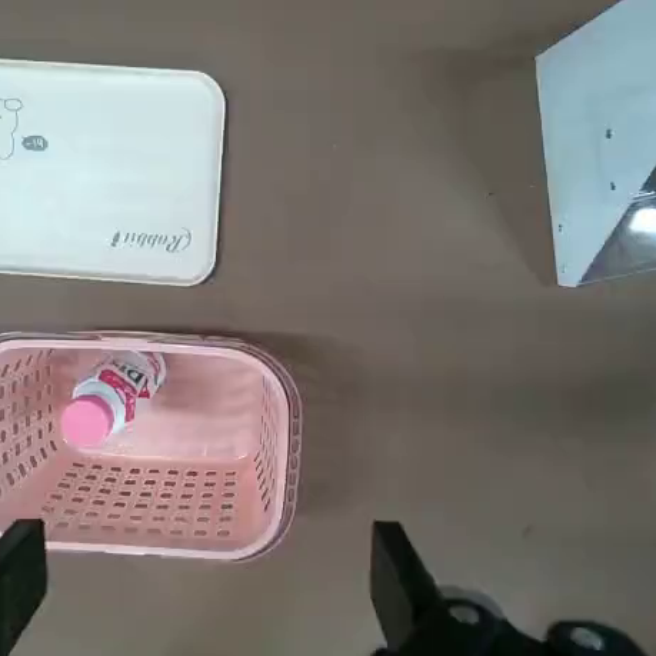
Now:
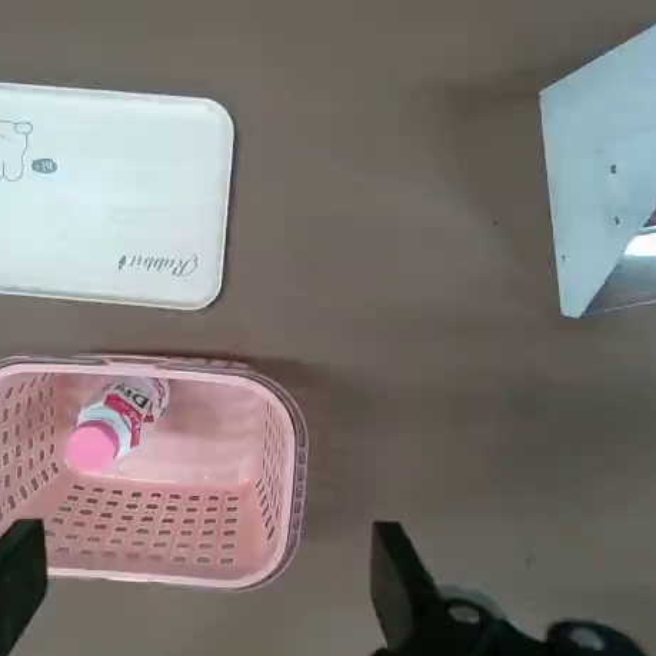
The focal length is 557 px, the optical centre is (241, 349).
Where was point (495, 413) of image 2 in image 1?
[491, 385]
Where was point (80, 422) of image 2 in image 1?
[74, 397]
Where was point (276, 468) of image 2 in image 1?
[272, 441]
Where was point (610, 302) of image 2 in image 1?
[607, 270]
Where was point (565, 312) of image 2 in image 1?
[561, 282]
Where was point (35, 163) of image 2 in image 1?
[25, 140]
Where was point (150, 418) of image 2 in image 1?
[146, 393]
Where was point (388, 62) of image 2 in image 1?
[380, 29]
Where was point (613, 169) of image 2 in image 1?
[609, 133]
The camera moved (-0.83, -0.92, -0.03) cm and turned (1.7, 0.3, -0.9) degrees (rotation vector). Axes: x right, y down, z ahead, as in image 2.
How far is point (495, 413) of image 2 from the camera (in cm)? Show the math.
Same point in image 1: (491, 385)
Lens distortion: small
Corrected for the turn = (491, 385) rotated by (-1.7, -0.3, 0.9) degrees = (487, 405)
Disparity in x = 487 − 495 = -8 px, too small to triangulate
Depth ≈ 62.9 cm
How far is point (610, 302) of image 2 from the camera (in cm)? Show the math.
Same point in image 1: (607, 270)
Lens distortion: small
Corrected for the turn = (607, 270) rotated by (-1.7, -0.3, 0.9) degrees = (603, 293)
Disparity in y = 293 − 302 = -9 px, too small to triangulate
Depth ≈ 60.2 cm
